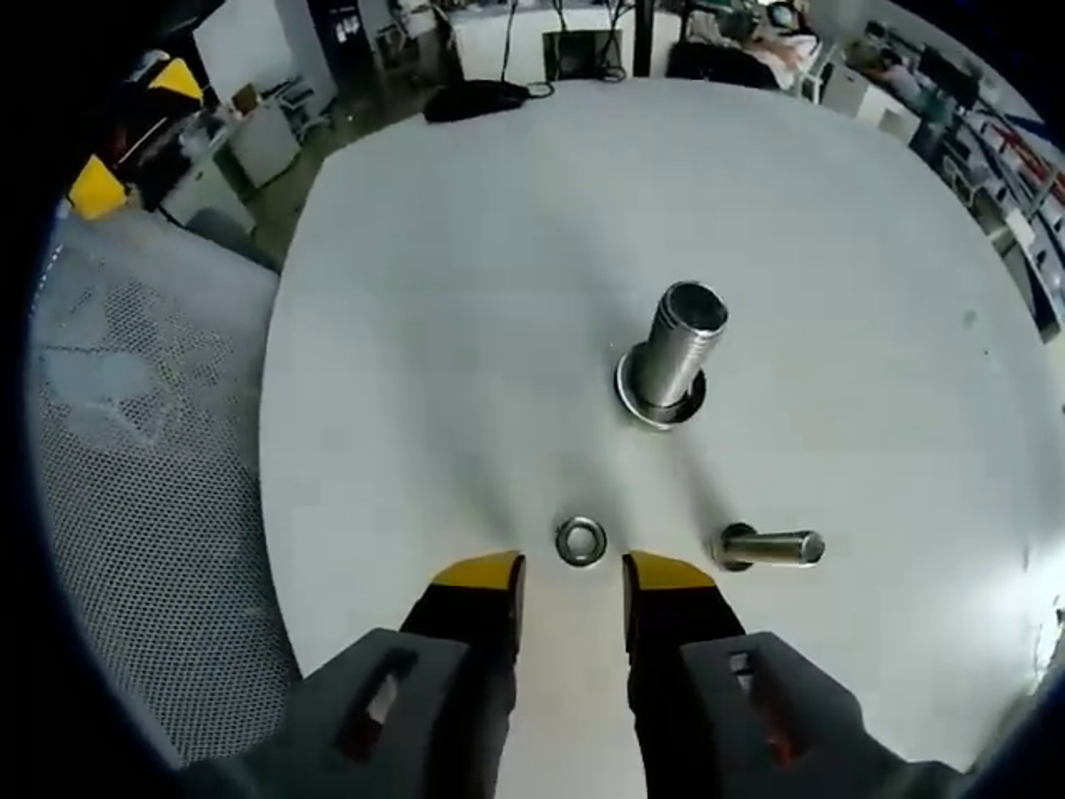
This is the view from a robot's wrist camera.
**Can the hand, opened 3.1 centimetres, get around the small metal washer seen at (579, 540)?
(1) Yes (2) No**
1

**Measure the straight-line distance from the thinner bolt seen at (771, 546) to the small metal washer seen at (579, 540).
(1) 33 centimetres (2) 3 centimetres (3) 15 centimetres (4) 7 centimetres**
4

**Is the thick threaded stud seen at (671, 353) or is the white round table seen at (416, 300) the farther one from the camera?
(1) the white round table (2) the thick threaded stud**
1

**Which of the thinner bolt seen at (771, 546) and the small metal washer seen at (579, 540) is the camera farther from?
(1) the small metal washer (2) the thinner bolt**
1

